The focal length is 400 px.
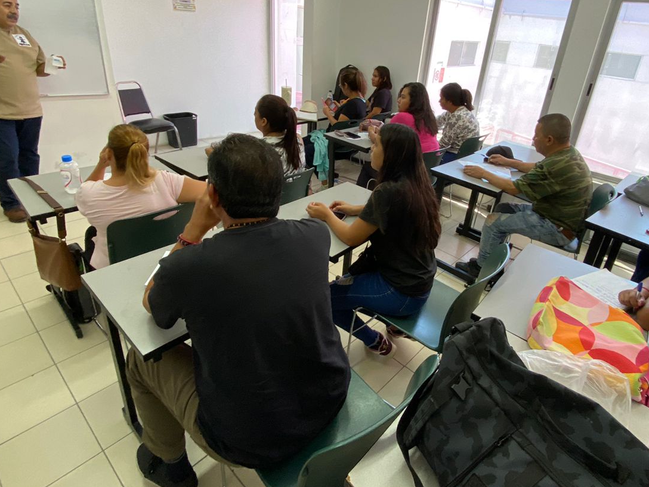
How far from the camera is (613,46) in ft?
10.3

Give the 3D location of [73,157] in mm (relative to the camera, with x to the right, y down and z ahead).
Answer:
(-2507, -905, 4239)

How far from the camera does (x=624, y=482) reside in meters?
0.80

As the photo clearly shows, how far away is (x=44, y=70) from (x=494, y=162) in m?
3.89

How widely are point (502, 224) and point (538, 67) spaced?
6.92ft

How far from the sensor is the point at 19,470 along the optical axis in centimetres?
182

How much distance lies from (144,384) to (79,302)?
47.4 inches

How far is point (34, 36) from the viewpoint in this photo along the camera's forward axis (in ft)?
11.6

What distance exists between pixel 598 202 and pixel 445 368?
2.28 metres

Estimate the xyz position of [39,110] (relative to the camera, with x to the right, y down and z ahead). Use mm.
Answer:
(-2392, -1156, 3536)

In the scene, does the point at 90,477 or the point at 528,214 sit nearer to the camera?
the point at 90,477

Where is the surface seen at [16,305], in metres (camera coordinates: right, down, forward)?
(-1.83, 0.35, 2.65)

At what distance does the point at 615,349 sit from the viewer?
1133mm

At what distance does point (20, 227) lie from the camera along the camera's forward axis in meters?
3.50

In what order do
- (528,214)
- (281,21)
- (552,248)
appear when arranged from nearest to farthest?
(528,214) < (552,248) < (281,21)

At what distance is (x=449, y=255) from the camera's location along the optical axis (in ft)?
10.9

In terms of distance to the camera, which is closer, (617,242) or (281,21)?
(617,242)

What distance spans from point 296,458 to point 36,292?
230 cm

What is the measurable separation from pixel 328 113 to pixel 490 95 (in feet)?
6.00

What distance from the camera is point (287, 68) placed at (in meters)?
6.48

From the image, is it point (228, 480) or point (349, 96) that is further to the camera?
point (349, 96)

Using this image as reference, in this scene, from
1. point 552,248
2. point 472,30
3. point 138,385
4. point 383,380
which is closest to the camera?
point 138,385

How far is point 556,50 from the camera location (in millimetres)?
3459
